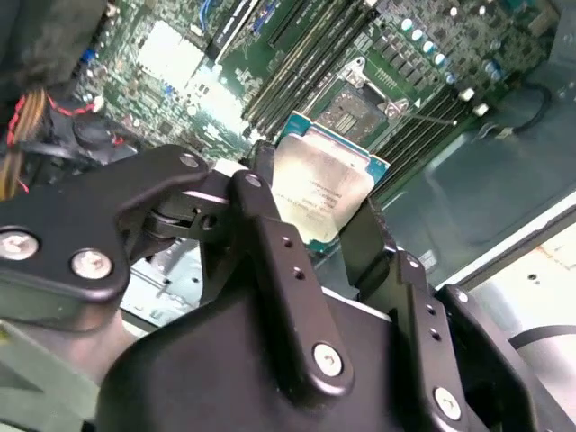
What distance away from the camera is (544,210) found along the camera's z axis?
0.209 m

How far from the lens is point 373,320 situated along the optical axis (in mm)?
92

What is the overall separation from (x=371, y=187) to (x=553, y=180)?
153 mm

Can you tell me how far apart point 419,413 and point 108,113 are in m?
0.363

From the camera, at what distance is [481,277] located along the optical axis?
0.772 feet

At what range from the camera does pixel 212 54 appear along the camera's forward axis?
24.6 cm

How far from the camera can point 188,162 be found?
0.107m

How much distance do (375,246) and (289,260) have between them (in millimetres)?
61

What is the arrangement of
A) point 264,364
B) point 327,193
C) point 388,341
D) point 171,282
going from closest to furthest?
point 264,364 < point 388,341 < point 327,193 < point 171,282

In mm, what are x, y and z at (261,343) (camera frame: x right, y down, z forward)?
(-5, 26, 70)

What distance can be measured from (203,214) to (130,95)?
0.278 m

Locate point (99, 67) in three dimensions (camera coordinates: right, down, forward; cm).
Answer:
(-16.8, -13.1, 31.7)

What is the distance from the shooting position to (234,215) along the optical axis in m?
0.104

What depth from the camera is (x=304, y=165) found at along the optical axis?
0.472ft

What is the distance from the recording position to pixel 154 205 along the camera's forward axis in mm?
94

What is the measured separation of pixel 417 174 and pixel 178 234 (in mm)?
308

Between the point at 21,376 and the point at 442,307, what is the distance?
0.098m

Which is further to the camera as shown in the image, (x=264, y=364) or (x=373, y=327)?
(x=373, y=327)

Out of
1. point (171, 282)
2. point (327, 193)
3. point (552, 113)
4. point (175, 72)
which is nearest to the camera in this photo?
point (327, 193)

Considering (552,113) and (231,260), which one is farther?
(552,113)

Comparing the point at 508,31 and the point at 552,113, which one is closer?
the point at 552,113

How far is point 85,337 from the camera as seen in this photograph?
0.206 feet

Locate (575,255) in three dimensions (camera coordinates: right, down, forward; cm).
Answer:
(34.8, 5.1, 42.5)
